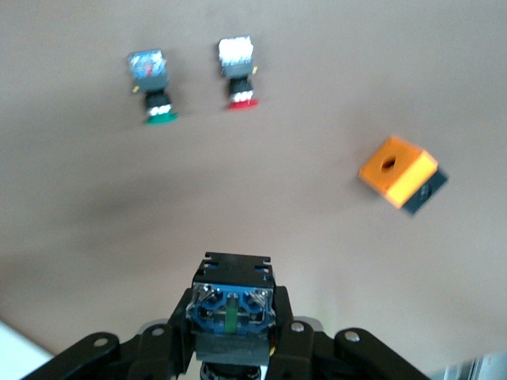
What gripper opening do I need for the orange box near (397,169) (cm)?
About 9.7 centimeters, judging by the image.

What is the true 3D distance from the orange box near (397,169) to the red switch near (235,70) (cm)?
About 24.4 centimeters.

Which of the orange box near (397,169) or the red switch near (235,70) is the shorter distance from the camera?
The red switch is nearer the lens.

